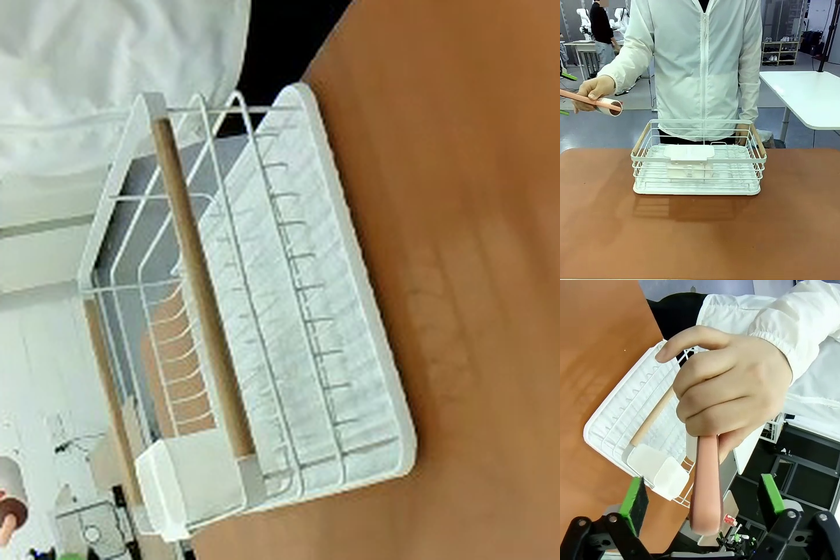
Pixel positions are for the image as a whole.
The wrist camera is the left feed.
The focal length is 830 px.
- What is the direct line distance between the point at <410, 51> and the point at <540, 307>? I need it in metres. Use a full sentence.
- Between the point at <410, 51> and the point at <540, 307>, the distance is 0.202 metres.
- Which is the more faraway one, the point at <540, 307> or the point at <410, 51>? Use a full sentence.
- Depth comparison of the point at <540, 307> and the point at <410, 51>: the farther is the point at <410, 51>.
- From where this photo was taken, how far away is the point at <422, 537>? I need it in metres. Use a full sentence.
- From the viewpoint of this photo, the point at <422, 537> is 0.612 metres away.
